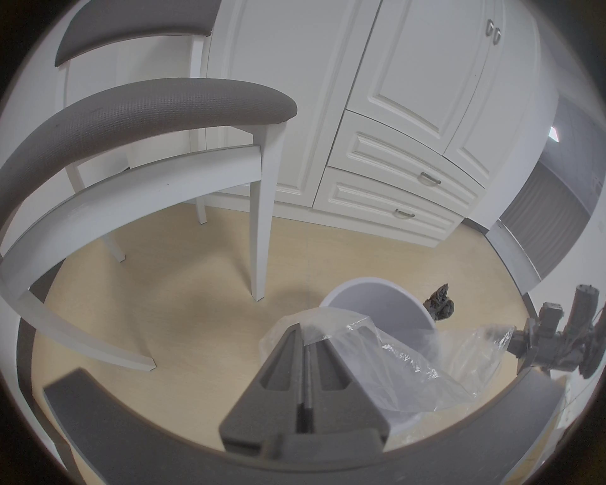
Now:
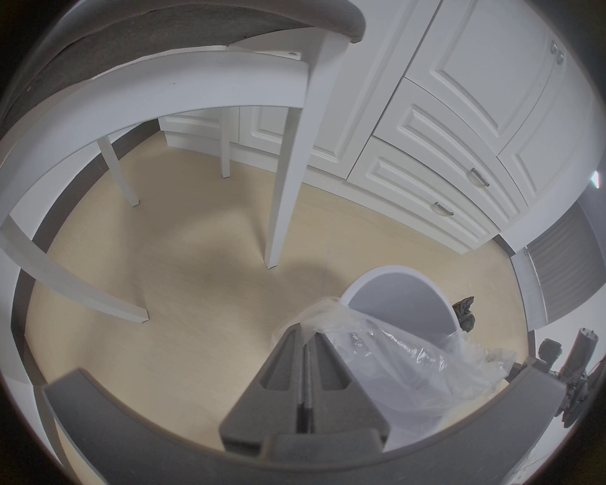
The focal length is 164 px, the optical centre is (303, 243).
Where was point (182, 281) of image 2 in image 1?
[181, 326]
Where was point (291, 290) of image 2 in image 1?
[281, 317]
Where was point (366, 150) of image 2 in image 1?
[324, 179]
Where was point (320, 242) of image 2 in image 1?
[299, 268]
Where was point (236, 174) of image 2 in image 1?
[212, 219]
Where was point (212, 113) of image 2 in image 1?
hidden
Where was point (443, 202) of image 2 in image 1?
[403, 207]
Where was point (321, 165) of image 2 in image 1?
[288, 199]
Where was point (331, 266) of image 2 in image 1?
[313, 288]
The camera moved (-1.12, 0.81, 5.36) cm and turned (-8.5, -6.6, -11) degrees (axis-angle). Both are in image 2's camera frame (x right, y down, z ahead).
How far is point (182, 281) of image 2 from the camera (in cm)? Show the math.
In image 1: (181, 326)
Lens distortion: too large to triangulate
Depth by eye ≈ 32.4 cm
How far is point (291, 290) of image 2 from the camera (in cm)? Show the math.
In image 1: (281, 317)
Lens distortion: small
Without the rotation = (281, 317) rotated by (8.5, 6.6, 11) degrees = (290, 285)
Parallax in y = 285 - 290 = -5 px, too small to triangulate
Depth by eye ≈ 38.5 cm
